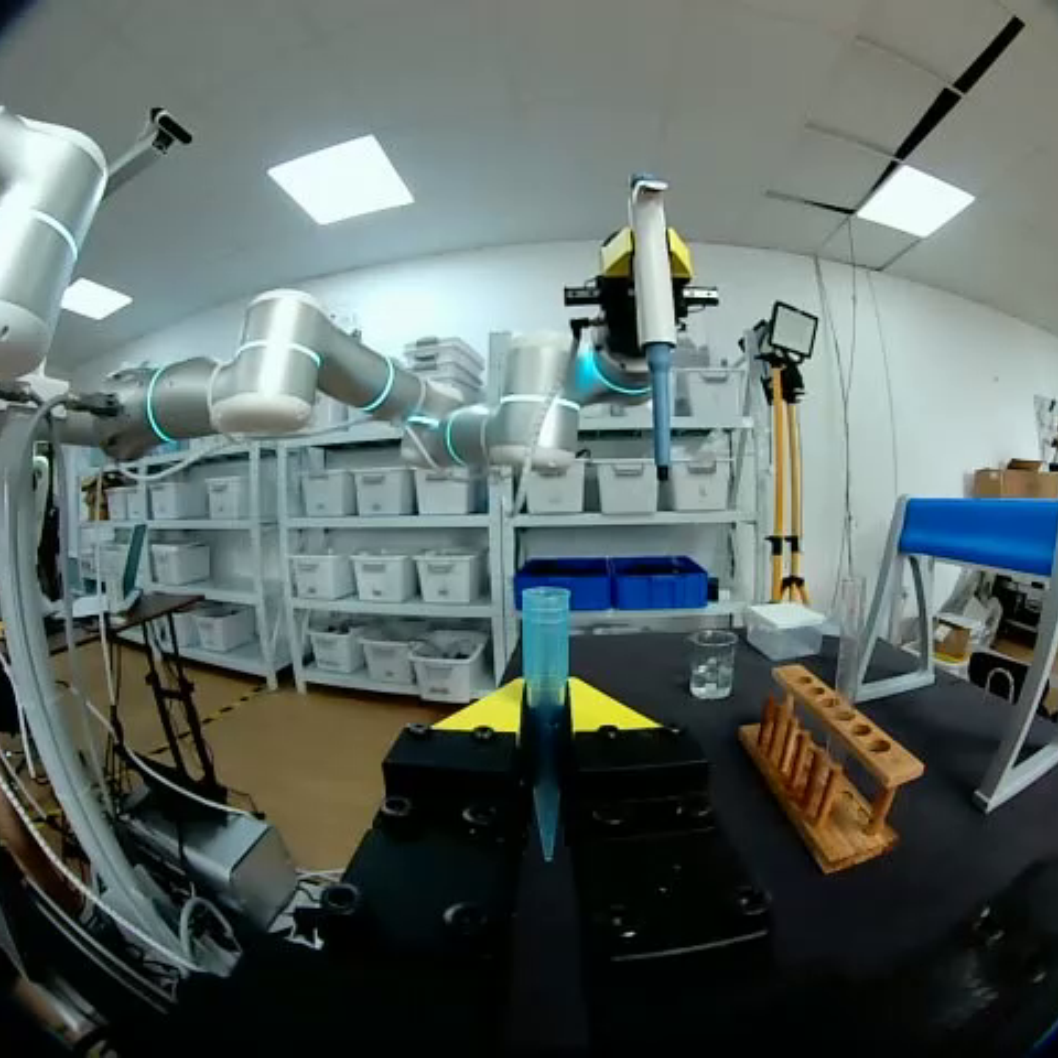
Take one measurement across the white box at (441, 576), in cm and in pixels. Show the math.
Physical span ≈ 29.6 cm
Endpoints: (419, 576), (481, 576)
Span in the image = 481 - 419 = 62 px
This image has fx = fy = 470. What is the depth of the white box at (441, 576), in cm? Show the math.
Depth = focal length * physical span / span in the image = 470 * 29.6 / 62 = 224.4 cm
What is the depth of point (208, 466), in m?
2.640
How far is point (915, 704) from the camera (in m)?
0.428
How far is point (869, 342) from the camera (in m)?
2.404
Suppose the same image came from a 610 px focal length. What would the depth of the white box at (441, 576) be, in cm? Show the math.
Depth = focal length * physical span / span in the image = 610 * 29.6 / 62 = 291.2 cm
